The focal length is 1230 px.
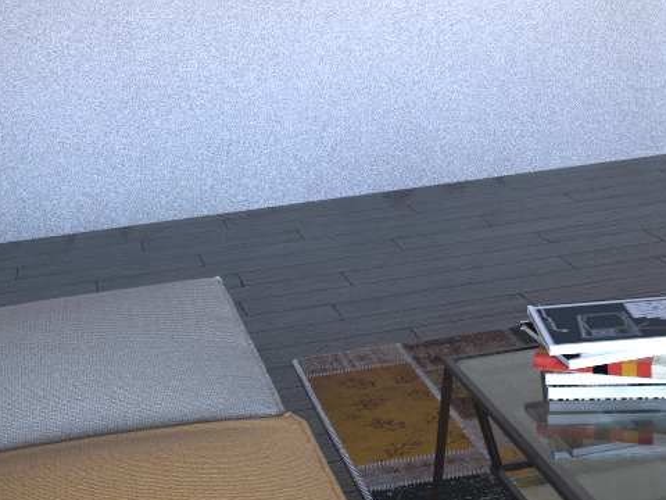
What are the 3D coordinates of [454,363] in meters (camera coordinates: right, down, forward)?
(0.21, 0.19, 2.15)

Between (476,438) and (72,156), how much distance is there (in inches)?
99.7

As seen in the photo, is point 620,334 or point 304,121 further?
point 304,121

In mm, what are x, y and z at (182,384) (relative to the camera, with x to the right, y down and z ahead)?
(-277, 246, 2255)

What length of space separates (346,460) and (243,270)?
1551mm

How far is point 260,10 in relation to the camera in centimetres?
480

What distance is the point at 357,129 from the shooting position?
5014 mm

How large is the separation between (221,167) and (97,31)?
0.73m

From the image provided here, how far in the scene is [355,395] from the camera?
10.1 feet

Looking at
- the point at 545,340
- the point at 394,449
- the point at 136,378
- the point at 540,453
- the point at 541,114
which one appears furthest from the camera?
the point at 541,114

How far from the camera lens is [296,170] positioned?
500cm

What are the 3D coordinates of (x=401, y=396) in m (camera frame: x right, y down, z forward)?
(0.17, 0.36, 3.04)

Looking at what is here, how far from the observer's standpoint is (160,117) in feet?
15.8

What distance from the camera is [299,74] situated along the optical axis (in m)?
4.90

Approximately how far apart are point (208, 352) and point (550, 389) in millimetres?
728

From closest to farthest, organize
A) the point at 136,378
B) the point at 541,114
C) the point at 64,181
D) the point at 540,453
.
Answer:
1. the point at 540,453
2. the point at 136,378
3. the point at 64,181
4. the point at 541,114

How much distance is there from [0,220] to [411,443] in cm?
255

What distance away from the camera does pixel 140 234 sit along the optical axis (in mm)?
4769

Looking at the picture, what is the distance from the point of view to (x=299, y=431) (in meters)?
2.05

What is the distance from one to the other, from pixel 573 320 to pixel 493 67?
3164mm

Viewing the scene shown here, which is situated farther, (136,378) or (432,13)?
(432,13)

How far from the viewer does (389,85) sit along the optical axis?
197 inches
